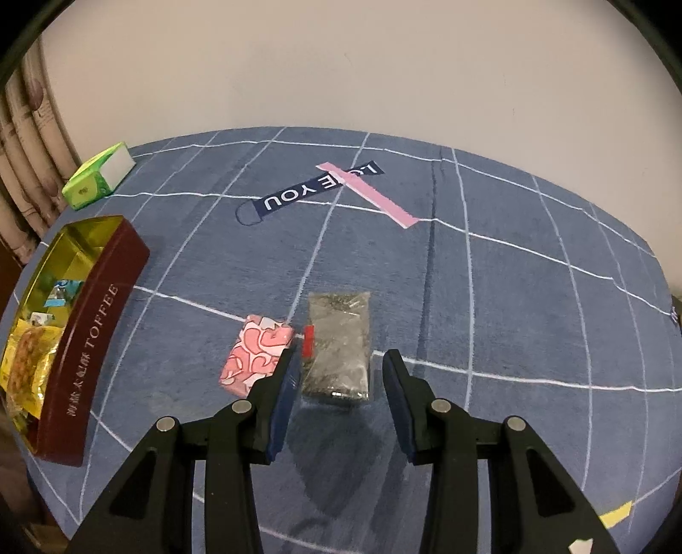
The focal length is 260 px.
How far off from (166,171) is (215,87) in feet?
0.531

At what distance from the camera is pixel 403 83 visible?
0.251 meters

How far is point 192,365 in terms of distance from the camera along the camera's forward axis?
0.504ft

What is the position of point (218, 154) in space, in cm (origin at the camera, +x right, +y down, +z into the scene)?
(-17.1, -19.1, 30.7)

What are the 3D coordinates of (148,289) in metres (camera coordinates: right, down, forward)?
(-0.170, 0.000, 0.188)

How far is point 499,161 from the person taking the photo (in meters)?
0.290

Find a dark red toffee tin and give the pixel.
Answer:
(92, 337)

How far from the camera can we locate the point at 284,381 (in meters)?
0.091

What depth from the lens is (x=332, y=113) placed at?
0.311m

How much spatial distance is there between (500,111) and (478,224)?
18.7 centimetres

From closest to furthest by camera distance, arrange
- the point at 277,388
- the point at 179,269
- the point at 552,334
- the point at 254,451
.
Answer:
1. the point at 254,451
2. the point at 277,388
3. the point at 552,334
4. the point at 179,269

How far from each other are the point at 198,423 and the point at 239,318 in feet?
0.358

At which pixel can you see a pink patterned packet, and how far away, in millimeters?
[258, 352], 135 millimeters

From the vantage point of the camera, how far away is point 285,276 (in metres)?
0.192

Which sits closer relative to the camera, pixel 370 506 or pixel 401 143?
pixel 370 506

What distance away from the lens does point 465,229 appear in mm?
215

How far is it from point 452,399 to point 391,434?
43 millimetres

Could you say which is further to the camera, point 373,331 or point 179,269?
point 179,269

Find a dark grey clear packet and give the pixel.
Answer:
(339,345)

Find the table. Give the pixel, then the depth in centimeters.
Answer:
(533, 307), 17.1 centimeters

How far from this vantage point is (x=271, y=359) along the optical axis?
134mm
